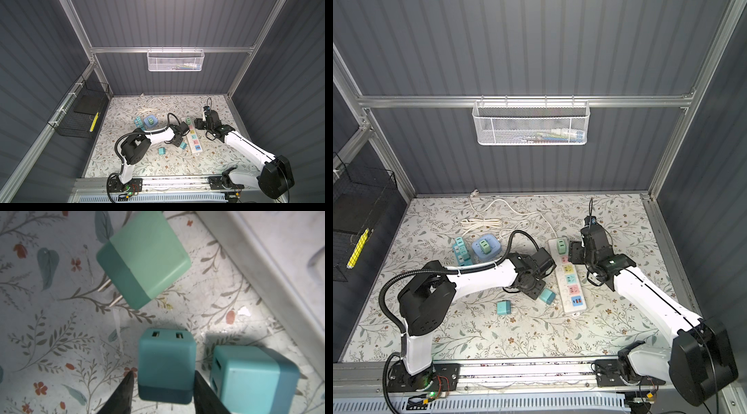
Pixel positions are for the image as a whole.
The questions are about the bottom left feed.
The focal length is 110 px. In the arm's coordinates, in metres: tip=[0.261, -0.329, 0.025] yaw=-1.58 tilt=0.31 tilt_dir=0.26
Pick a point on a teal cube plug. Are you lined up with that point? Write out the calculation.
Teal cube plug: pixel (166, 365)
Where the gripper would land: (161, 378)
Error right in the image ≈ 0.004 m
Error up in the image ≈ 0.020 m
Image right, in the arm's axes = (cos(yaw), sin(yaw)) = (cos(-1.58), sin(-1.58)) = (-0.009, -1.000)
Image up, in the arm's axes = (-sin(yaw), cos(yaw)) = (1.000, -0.009)
Move = error right × image right + error up × image up = 0.004 × (-0.009, -1.000) + 0.020 × (1.000, -0.009) = (0.020, -0.004) m
New position = tip + move = (0.261, -0.329) + (0.020, -0.004) = (0.281, -0.333) m
Distance to move = √(0.020² + (-0.004)²) = 0.02040 m
Lined up (within 0.02 m)? 0.02040 ≥ 0.02, so no
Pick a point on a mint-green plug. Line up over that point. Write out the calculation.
Mint-green plug: pixel (144, 263)
Where the gripper would land: (161, 378)
Error right in the image ≈ -0.009 m
Error up in the image ≈ 0.080 m
Image right, in the arm's axes = (cos(yaw), sin(yaw)) = (cos(-1.58), sin(-1.58)) = (-0.009, -1.000)
Image up, in the arm's axes = (-sin(yaw), cos(yaw)) = (1.000, -0.009)
Move = error right × image right + error up × image up = -0.009 × (-0.009, -1.000) + 0.080 × (1.000, -0.009) = (0.080, 0.008) m
New position = tip + move = (0.261, -0.329) + (0.080, 0.008) = (0.341, -0.321) m
Distance to move = √(0.080² + 0.008²) = 0.080 m
Lined up already (within 0.02 m)? 0.080 ≥ 0.02, so no
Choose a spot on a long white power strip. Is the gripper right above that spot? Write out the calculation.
Long white power strip: pixel (263, 263)
Where the gripper would land: (161, 378)
Error right in the image ≈ 0.053 m
Error up in the image ≈ 0.078 m
Image right, in the arm's axes = (cos(yaw), sin(yaw)) = (cos(-1.58), sin(-1.58)) = (-0.009, -1.000)
Image up, in the arm's axes = (-sin(yaw), cos(yaw)) = (1.000, -0.009)
Move = error right × image right + error up × image up = 0.053 × (-0.009, -1.000) + 0.078 × (1.000, -0.009) = (0.078, -0.054) m
New position = tip + move = (0.261, -0.329) + (0.078, -0.054) = (0.339, -0.383) m
Distance to move = √(0.078² + (-0.054)²) = 0.095 m
Lined up (within 0.02 m)? 0.095 ≥ 0.02, so no
